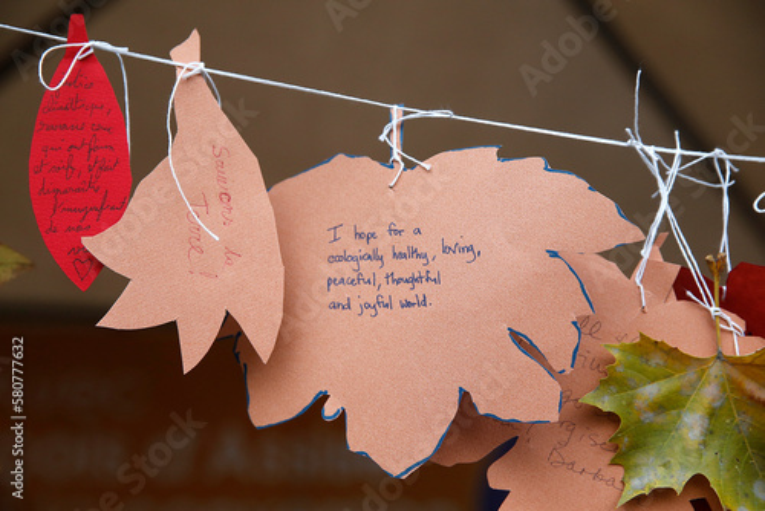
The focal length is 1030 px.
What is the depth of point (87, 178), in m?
0.449
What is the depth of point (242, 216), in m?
0.434
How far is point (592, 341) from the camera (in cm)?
45.8
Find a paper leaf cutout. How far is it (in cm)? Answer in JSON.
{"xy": [427, 294], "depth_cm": 43.8}
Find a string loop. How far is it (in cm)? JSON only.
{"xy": [182, 77], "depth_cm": 44.2}
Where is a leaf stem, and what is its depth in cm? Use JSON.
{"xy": [716, 276], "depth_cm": 44.7}
